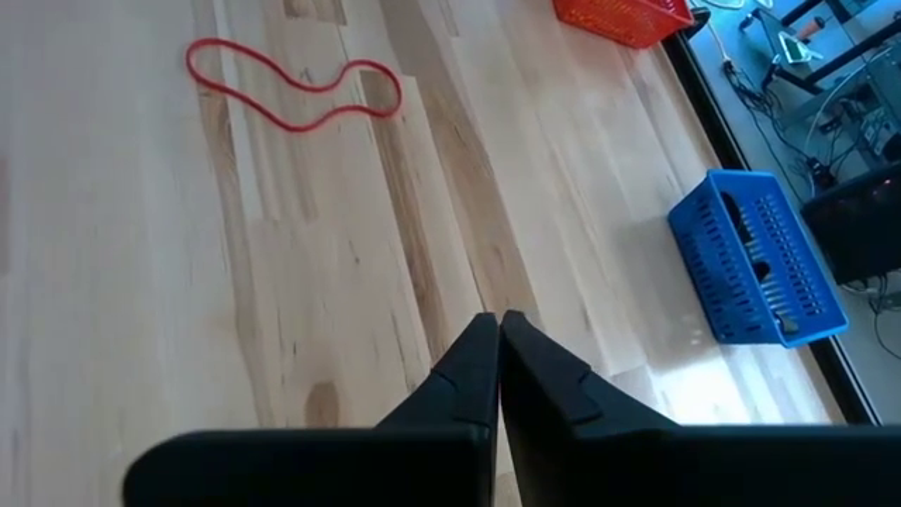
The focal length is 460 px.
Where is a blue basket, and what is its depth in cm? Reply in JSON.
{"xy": [786, 303], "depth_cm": 42.1}
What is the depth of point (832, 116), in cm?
277.1
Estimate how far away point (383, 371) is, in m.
0.25
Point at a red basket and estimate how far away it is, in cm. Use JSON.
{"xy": [637, 21], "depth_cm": 47.6}
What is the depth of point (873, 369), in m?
2.23
